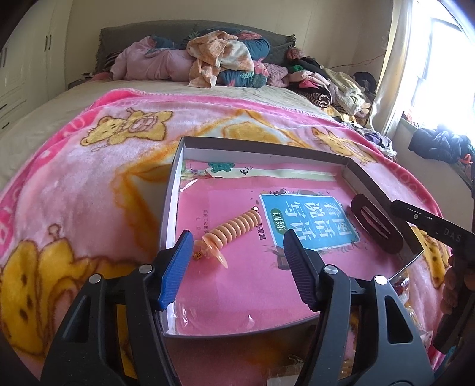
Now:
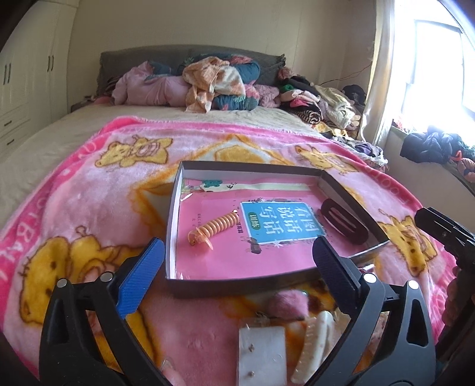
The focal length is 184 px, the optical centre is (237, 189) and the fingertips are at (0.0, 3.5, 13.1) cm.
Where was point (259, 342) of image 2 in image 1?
out of view
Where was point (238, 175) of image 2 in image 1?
[254, 158]
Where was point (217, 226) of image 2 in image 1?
[232, 231]
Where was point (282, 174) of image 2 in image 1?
[304, 159]
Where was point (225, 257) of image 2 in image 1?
[244, 276]
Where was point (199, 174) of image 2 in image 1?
[205, 155]
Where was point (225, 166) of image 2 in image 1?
[237, 146]
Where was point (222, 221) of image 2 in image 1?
[238, 224]
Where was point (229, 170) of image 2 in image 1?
[243, 150]
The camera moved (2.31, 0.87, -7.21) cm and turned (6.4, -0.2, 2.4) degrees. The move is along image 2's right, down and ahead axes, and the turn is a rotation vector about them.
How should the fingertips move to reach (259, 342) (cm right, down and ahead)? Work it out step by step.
Match in image 1: out of view, so can't triangulate
Depth ≈ 11.4 cm
Right of the camera ≈ 1.9 cm
Down from the camera ≈ 13.0 cm
Offset = (right, down, depth) - fingertips = (1.9, 13.0, 11.4) - (0.0, 3.5, 13.1) = (1.9, 9.5, -1.7) cm
Is that point where the fingertips would close? no
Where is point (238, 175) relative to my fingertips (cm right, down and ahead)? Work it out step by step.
Match in image 1: (254, 158)
Lens distortion: small
Corrected for the turn = (254, 158) rotated by (-6.4, 0.2, -2.4) degrees = (254, 178)
Shift in x = 254 - 238 = 16 px
Pixels from centre = 254 - 237 = 17 px
Depth = (focal length * move right - pixels from centre * move ahead) / shift = (184 * 2.31 - 17 * (-7.21)) / 16 = (425.04 - (-122.57)) / 16 = 547.61 / 16 = 34.2 cm
Right of the camera ≈ 0.3 cm
Down from the camera ≈ -2.5 cm
Offset = (right, down, depth) - fingertips = (0.3, -2.5, 34.2) - (0.0, 3.5, 13.1) = (0.3, -6.0, 21.1) cm
Is that point where the fingertips would close? no
